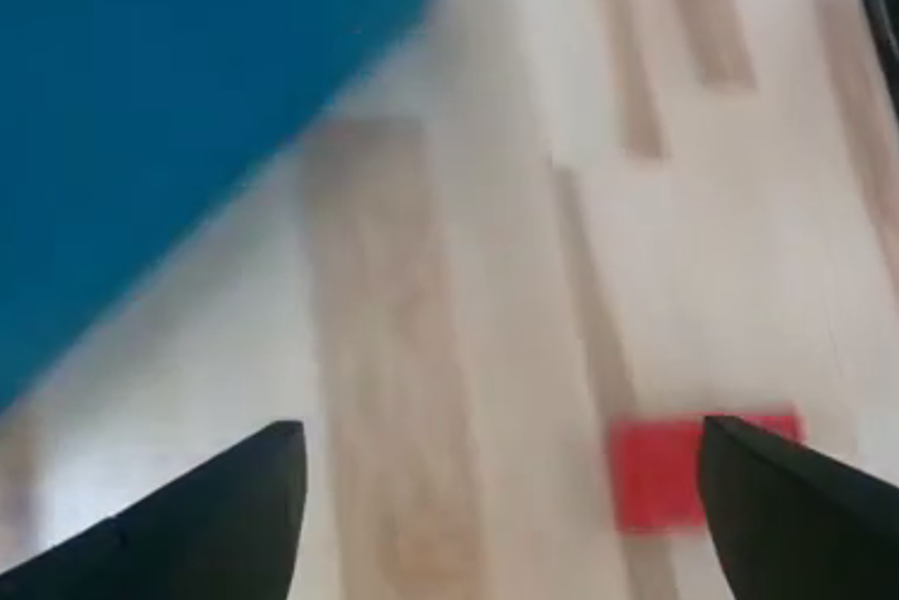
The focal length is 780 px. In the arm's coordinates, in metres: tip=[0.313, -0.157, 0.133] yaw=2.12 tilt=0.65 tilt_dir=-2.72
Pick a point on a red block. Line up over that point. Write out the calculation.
Red block: at (653, 445)
Going straight down, the gripper lands at: (435, 508)
Gap right in the image ≈ 0.075 m
Gap up in the image ≈ 0.021 m
Image right, in the arm's axes = (cos(yaw), sin(yaw)) = (cos(2.12), sin(2.12)) = (-0.522, 0.853)
Image up, in the arm's axes = (-sin(yaw), cos(yaw)) = (-0.853, -0.522)
Move = gap right × image right + gap up × image up = 0.075 × (-0.522, 0.853) + 0.021 × (-0.853, -0.522) = (-0.057, 0.053) m
New position = tip + move = (0.313, -0.157) + (-0.057, 0.053) = (0.256, -0.104) m
Distance to move = √((-0.057)² + 0.053²) = 0.078 m
Lined up to begin with (within 0.02 m)? 0.078 ≥ 0.02, so no
